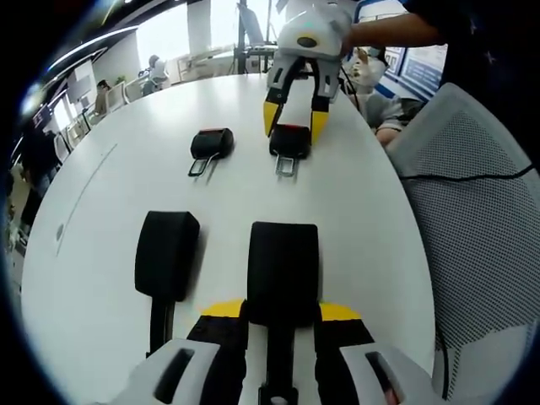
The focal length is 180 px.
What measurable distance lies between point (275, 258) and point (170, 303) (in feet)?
0.328

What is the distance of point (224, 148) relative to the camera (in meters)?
0.209

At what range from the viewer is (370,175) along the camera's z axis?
210 mm

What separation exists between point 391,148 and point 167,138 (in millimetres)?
387

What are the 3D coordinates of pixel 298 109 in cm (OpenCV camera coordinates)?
(4.2, -21.2, 30.9)

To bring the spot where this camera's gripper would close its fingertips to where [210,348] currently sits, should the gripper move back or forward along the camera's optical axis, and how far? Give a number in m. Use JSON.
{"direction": "back", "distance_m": 0.057}

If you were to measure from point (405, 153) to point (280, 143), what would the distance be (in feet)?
0.640

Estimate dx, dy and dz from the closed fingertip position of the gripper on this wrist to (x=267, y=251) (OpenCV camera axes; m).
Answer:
(-0.010, -0.034, 0.004)

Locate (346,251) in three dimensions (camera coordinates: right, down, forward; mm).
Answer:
(64, 32, 154)

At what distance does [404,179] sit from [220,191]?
0.253 m

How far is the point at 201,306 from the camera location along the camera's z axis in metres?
0.124

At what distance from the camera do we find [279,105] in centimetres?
20.8

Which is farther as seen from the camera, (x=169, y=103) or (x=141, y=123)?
(x=169, y=103)

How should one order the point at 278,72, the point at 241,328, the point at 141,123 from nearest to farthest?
the point at 241,328
the point at 278,72
the point at 141,123

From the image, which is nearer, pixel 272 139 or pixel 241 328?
pixel 241 328

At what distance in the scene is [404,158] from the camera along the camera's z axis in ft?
0.706

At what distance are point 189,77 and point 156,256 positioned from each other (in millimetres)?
4177

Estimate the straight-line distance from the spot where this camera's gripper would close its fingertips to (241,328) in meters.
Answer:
0.040

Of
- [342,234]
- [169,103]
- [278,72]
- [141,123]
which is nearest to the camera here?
[342,234]

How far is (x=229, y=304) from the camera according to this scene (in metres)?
0.101

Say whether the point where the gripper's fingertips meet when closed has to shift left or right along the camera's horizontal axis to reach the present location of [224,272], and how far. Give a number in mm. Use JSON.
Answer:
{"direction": "left", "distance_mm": 47}

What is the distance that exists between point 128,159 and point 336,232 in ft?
1.154

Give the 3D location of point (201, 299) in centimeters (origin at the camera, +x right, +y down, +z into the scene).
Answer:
(-6.2, 6.9, 12.6)

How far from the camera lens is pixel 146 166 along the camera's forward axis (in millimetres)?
214

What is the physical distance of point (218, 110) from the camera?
30.3 cm

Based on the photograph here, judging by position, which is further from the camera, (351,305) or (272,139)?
(272,139)

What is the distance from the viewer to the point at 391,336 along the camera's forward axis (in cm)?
10.9
